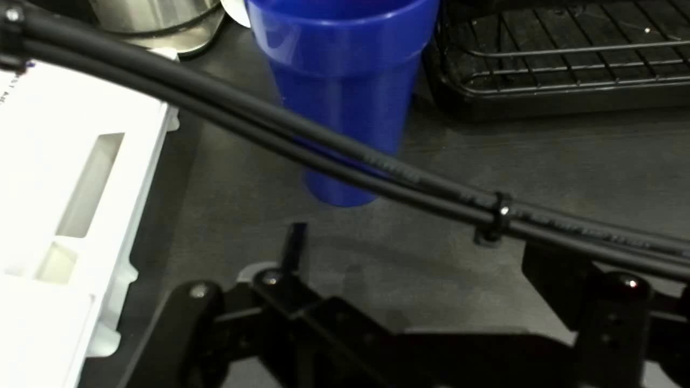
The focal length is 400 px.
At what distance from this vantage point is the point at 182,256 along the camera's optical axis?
0.26 metres

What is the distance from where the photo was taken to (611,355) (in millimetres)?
79

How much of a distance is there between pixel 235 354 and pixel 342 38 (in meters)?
0.12

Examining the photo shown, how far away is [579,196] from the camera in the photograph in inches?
11.04

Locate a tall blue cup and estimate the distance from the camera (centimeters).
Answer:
[350,59], 16.6 centimeters

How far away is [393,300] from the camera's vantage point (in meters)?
0.24

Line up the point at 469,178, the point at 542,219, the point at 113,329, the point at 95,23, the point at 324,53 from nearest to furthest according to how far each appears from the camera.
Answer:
the point at 542,219
the point at 324,53
the point at 113,329
the point at 469,178
the point at 95,23

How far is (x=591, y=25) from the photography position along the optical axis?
0.35m

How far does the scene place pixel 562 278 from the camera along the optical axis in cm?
13.4

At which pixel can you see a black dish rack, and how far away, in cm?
[539, 97], 27.0 cm

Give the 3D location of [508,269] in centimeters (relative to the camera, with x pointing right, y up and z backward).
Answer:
(10.3, -4.7, -25.1)

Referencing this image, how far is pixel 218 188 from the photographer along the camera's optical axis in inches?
11.33

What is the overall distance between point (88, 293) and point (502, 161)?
27.3cm

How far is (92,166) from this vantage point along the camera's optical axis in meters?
0.24

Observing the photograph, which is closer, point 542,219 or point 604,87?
point 542,219

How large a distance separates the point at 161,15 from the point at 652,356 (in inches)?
15.94

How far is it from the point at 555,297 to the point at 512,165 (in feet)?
0.58

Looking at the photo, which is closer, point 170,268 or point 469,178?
point 170,268

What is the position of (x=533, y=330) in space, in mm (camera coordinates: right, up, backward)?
(109, -79, -230)
